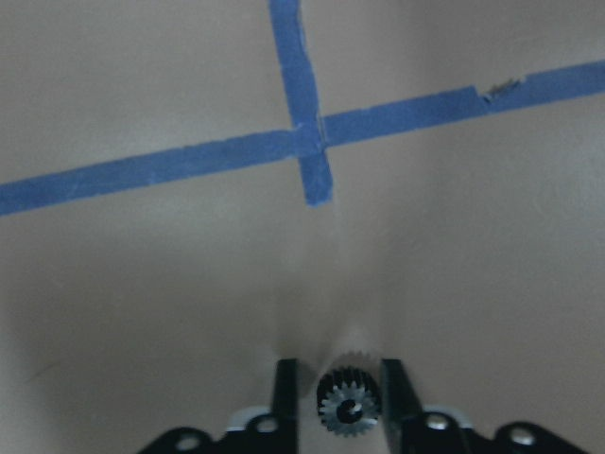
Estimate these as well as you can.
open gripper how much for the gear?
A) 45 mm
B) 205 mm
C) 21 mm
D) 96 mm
C
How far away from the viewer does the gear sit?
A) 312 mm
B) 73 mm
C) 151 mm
C
